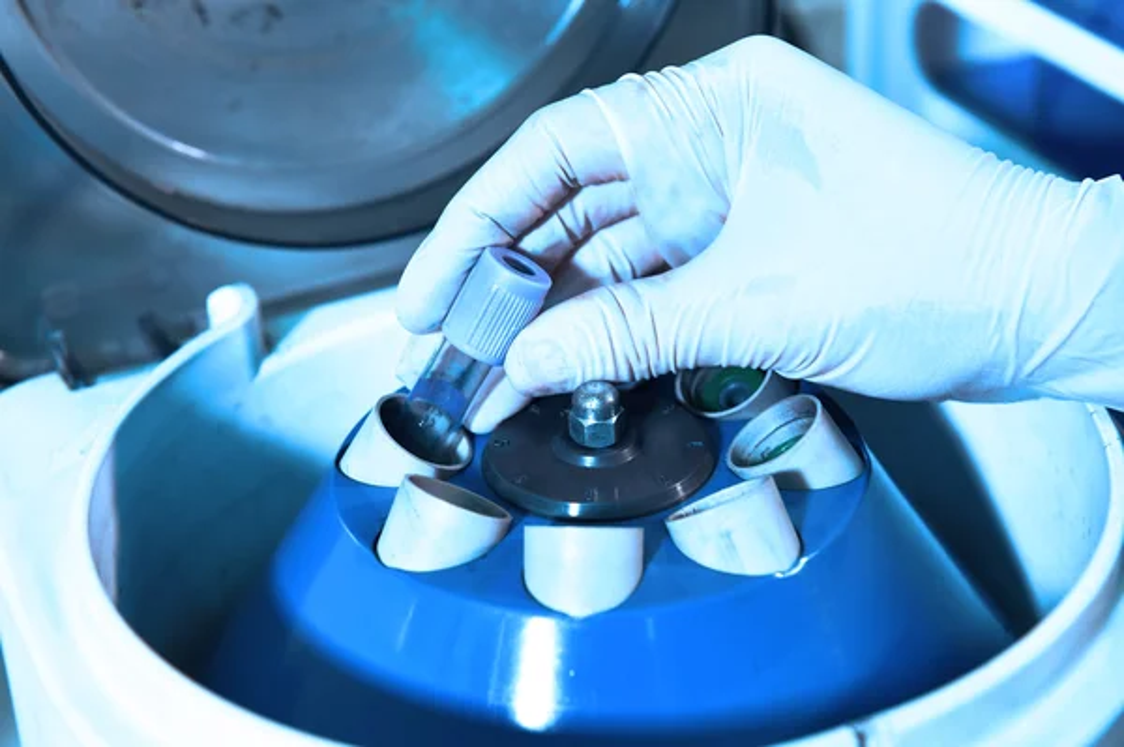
Which is closer: the test tube, the spot at (576,73)? Return JSON.
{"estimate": "test tube"}

Depth ordering question: the spot at (424,77) in front of the spot at (124,513) relative to the camera? Return JSON.
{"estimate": false}

Camera distance of the spot at (340,540) (cm)? Return JSON.
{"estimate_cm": 51.7}

What is the distance between the spot at (576,73) and the test tube at pixel (476,339), measured point to point (cm)? Return JSON.
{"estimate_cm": 16.3}

